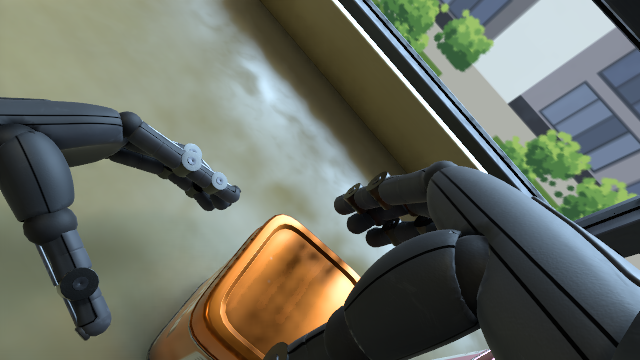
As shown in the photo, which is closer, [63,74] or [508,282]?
[508,282]

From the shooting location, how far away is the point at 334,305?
173mm

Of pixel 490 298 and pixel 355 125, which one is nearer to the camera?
pixel 490 298

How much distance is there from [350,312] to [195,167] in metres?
0.146

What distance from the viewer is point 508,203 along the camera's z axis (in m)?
0.080

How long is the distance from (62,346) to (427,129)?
44.6cm

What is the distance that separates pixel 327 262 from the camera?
185mm

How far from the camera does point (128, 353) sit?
0.206 metres

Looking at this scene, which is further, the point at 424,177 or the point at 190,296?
the point at 190,296

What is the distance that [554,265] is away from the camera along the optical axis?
0.060 m

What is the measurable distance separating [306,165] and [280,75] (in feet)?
0.494

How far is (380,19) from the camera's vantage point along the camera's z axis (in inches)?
22.65

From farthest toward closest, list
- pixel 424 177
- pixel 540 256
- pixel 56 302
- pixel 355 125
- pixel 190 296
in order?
pixel 355 125 → pixel 190 296 → pixel 56 302 → pixel 424 177 → pixel 540 256

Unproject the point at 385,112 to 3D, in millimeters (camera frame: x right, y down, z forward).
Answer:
(99, -102, 493)

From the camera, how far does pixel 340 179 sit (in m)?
0.415

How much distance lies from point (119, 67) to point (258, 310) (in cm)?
28.7

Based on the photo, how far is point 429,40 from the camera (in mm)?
1235

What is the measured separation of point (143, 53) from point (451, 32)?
114.6 centimetres

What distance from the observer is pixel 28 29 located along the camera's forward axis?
0.281 m

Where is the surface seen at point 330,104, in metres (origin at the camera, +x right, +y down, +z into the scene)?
(0.016, -0.114, 0.494)

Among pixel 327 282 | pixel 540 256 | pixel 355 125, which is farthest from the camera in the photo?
pixel 355 125

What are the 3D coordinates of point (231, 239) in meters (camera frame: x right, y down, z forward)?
(-0.078, 0.052, 0.287)

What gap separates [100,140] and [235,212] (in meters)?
0.149
